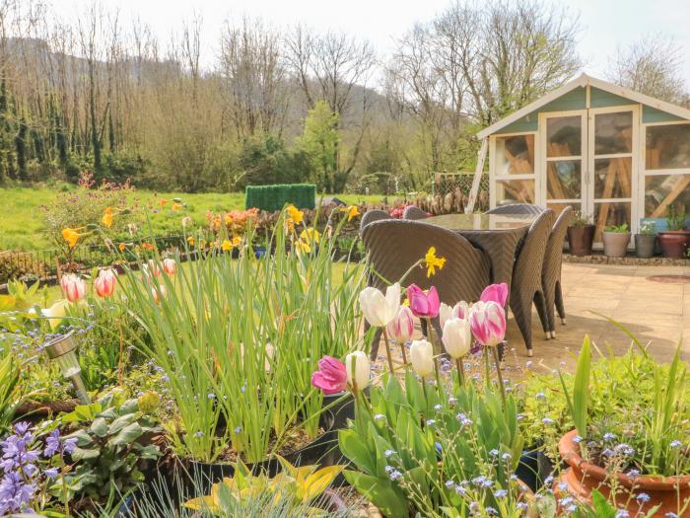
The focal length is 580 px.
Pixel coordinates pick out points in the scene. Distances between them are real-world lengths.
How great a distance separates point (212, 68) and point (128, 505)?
2271cm

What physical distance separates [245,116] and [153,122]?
6.65 m

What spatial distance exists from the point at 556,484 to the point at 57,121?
1811 cm

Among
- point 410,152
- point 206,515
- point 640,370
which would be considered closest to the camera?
point 206,515

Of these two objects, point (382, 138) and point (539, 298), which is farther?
point (382, 138)

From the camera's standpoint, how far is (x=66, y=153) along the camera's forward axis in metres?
16.0

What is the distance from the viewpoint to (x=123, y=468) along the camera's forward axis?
1.41m

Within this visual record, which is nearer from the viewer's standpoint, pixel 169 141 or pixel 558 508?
pixel 558 508

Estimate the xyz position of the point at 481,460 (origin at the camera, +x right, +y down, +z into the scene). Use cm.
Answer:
(25, 37, 107)

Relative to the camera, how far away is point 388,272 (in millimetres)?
3613

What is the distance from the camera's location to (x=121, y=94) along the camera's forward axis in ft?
60.8

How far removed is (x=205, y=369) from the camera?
1442mm

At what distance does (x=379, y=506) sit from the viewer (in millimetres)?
1246

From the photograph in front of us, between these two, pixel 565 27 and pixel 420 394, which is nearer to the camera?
pixel 420 394

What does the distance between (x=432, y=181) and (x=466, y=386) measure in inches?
437

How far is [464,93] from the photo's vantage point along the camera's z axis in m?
20.2

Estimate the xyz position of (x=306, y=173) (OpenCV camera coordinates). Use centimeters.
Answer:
(-139, -306, 2077)

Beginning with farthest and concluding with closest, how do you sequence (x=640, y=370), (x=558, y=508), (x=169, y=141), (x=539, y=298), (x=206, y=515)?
(x=169, y=141), (x=539, y=298), (x=640, y=370), (x=558, y=508), (x=206, y=515)

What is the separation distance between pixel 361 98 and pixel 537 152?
20102mm

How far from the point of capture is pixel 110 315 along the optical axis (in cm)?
249

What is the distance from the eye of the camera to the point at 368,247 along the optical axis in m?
3.58

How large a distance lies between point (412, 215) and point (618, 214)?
485 centimetres

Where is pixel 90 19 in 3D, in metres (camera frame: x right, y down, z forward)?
(-8.11, -7.63, 18.52)
